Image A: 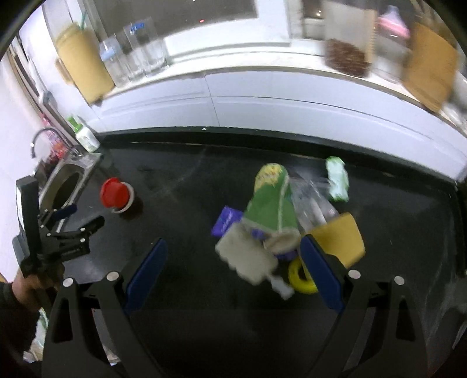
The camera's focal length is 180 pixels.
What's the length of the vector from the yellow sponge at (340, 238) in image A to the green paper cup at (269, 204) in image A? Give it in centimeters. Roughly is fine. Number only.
11

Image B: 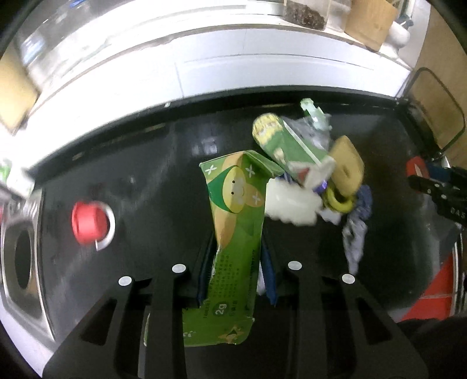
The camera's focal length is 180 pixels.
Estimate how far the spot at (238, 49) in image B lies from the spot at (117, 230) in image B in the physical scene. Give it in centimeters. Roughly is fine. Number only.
35

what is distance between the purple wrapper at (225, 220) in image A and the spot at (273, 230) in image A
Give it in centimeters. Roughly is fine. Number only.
10

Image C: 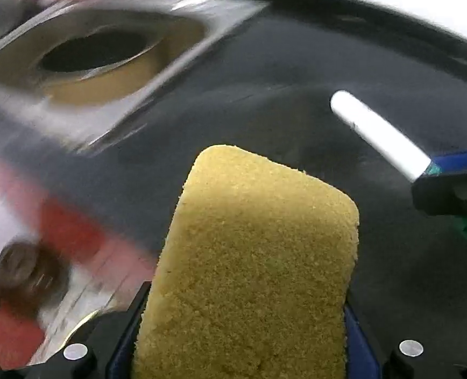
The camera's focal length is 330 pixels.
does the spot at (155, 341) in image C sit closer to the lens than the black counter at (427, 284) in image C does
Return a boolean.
true

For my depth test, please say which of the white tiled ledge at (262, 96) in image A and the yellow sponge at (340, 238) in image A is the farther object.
white tiled ledge

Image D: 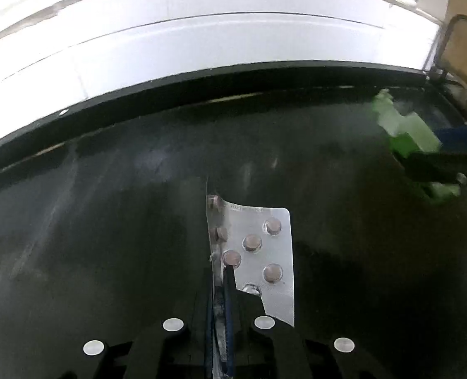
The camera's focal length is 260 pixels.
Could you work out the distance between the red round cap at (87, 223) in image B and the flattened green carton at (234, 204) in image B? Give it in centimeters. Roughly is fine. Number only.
24

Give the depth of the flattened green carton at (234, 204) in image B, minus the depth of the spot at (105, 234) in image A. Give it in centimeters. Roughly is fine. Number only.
-22

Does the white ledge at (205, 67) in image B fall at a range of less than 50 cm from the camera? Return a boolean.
true

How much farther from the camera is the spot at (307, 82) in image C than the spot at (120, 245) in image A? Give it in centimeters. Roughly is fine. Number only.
7

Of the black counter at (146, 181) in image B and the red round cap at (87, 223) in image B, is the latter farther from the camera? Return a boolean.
false

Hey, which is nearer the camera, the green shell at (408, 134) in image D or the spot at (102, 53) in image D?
green shell at (408, 134) in image D

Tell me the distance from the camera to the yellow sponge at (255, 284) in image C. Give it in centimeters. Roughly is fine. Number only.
9

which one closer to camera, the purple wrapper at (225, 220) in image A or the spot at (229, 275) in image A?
spot at (229, 275) in image A

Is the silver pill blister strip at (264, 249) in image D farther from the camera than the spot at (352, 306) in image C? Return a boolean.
true

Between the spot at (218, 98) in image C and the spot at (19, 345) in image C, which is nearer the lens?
spot at (218, 98) in image C

